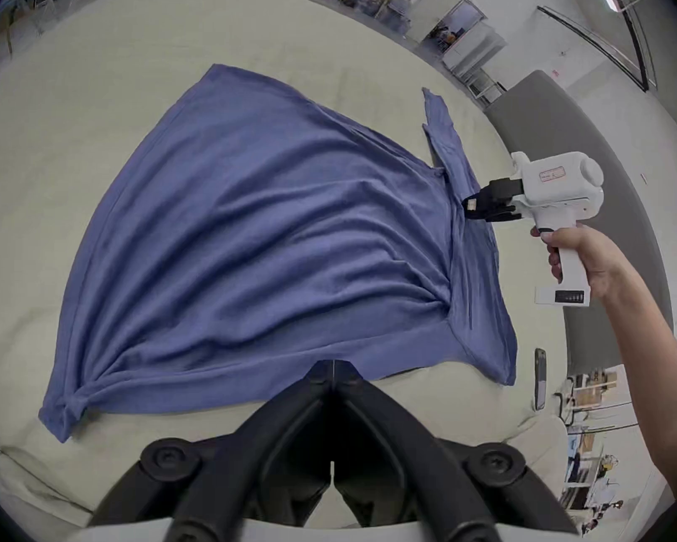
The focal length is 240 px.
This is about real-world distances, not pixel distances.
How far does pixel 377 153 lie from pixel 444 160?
0.18 metres

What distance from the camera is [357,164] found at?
0.28 m

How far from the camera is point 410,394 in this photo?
0.22 m

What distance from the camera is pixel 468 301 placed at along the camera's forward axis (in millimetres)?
311

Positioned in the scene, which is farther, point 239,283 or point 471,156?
point 471,156

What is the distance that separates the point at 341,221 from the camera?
232 millimetres

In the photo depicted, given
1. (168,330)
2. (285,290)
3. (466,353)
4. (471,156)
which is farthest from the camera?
(471,156)

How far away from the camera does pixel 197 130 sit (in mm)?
189

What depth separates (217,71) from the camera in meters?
0.22

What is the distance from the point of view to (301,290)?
0.20 metres

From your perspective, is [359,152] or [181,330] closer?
[181,330]

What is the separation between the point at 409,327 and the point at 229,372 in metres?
0.18

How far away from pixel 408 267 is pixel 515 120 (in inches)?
52.89

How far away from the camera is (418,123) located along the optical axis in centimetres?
42.5

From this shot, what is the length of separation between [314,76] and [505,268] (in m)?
0.52

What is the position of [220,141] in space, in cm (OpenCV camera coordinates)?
(-12.0, -13.1, 19.8)

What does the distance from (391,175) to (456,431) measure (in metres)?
0.35

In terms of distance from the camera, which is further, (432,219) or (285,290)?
(432,219)

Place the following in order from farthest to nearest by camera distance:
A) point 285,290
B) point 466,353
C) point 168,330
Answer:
1. point 466,353
2. point 285,290
3. point 168,330

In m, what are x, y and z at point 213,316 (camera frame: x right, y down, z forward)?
(-0.092, 0.034, 0.158)

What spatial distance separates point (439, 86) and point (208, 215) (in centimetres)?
99.9

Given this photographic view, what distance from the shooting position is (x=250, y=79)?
238 mm

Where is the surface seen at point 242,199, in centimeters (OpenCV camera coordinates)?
(-8.3, -6.2, 19.0)
